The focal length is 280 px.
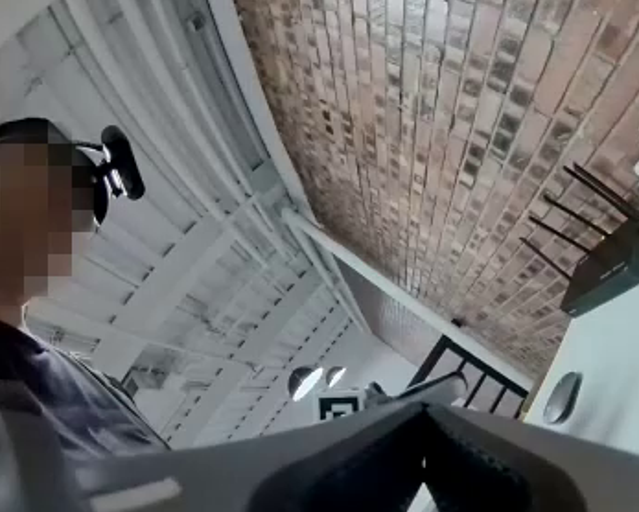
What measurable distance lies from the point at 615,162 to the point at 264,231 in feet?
7.852

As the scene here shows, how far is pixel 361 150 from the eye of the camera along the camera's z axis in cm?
115.8

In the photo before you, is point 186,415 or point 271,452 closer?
point 271,452

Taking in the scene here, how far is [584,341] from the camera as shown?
355 mm

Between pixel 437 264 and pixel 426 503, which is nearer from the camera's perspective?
pixel 426 503

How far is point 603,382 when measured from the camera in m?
0.243

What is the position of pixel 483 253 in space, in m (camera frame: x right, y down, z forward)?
(0.664, -0.017, 1.002)

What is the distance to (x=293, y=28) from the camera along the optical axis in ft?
2.947

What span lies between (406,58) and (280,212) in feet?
6.874

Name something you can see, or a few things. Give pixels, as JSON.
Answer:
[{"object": "mouse", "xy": [560, 396]}]

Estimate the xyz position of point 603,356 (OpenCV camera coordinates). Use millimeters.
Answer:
(446, 171, 275)

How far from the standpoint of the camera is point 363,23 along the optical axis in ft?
2.172

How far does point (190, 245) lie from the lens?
7.692ft

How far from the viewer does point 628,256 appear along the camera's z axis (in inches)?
10.82

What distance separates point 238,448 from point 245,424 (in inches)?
206.29

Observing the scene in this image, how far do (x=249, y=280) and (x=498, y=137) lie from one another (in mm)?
2884

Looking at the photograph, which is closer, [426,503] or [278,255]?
[426,503]

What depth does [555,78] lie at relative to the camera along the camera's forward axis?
0.366 m
